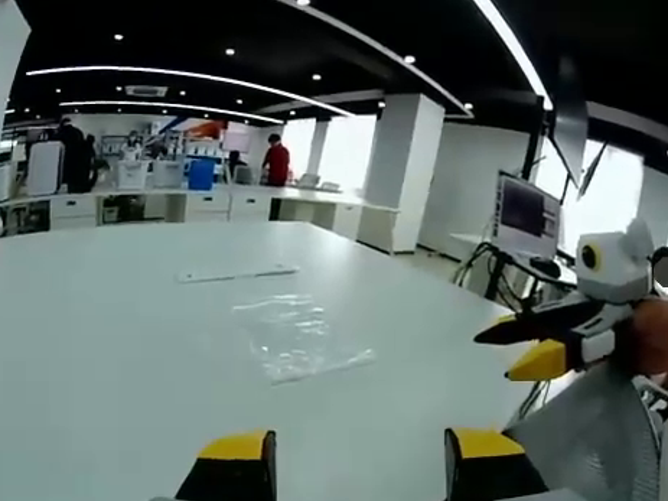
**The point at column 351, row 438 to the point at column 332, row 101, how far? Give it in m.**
~6.13 m

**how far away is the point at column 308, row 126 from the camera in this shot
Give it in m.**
~6.30 m

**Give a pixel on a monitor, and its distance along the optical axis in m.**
column 527, row 217, 0.87 m

